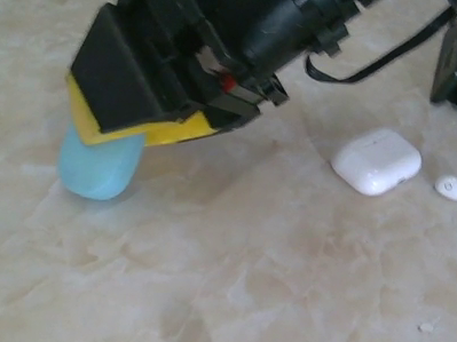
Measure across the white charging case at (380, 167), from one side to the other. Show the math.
Physical size: about 4.0 cm
Edge pixels: (362, 136), (392, 188)
Size in pixels = sqrt((392 - 362)^2 + (188 - 136)^2) = 60 px
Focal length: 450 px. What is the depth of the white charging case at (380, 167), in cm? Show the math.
Distance from the camera = focal length * physical size / size in pixels = 450 * 4.0 / 60 = 30.0 cm
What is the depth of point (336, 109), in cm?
35.6
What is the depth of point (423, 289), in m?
0.255
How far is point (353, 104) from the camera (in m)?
0.364
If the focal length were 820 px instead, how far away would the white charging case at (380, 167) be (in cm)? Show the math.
Distance from the camera = focal length * physical size / size in pixels = 820 * 4.0 / 60 = 54.7 cm
